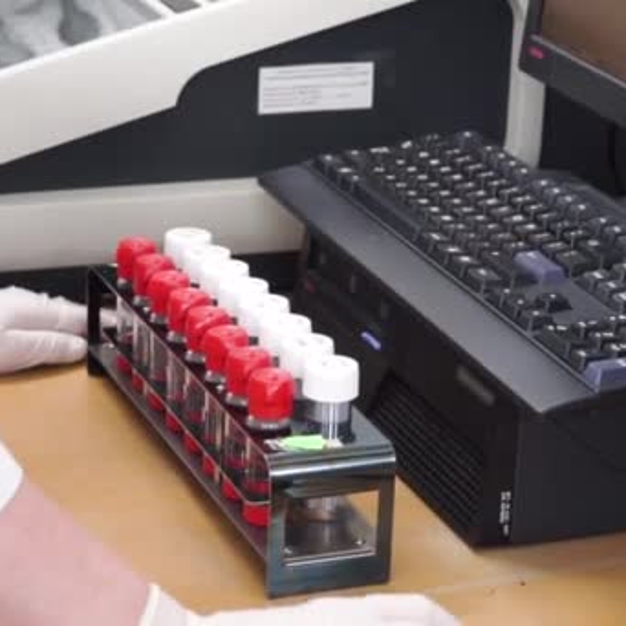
the test tube seen at 328,412 width, estimated: 3 cm
the keyboard key seen at 619,372 depth: 163 cm
approx. length of the red capped test tube seen at 264,425: 10 cm
distance between the red capped test tube seen at 264,425 and the keyboard key seen at 619,372: 23 cm
